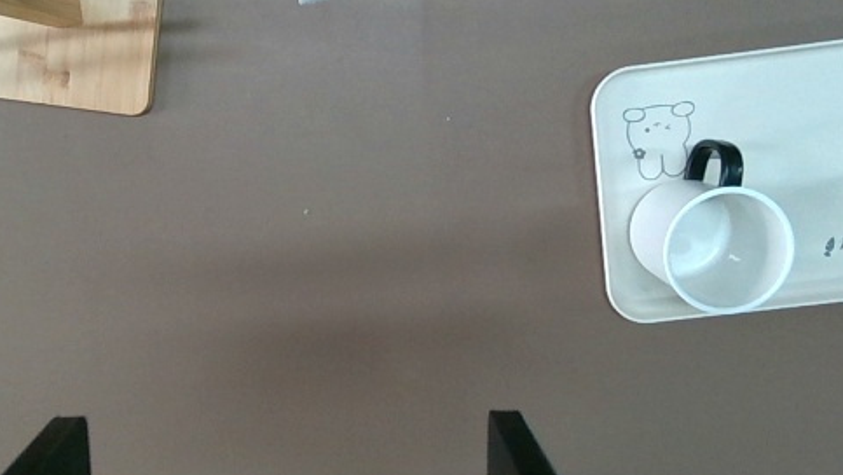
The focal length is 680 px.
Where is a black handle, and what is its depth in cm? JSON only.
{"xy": [704, 149], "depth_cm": 54.9}
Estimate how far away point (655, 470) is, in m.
0.595
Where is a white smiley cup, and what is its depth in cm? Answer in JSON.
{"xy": [719, 243], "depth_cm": 57.2}
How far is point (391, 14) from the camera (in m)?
0.563
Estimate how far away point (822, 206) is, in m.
0.565
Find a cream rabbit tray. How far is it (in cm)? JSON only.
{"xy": [801, 109], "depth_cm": 55.6}
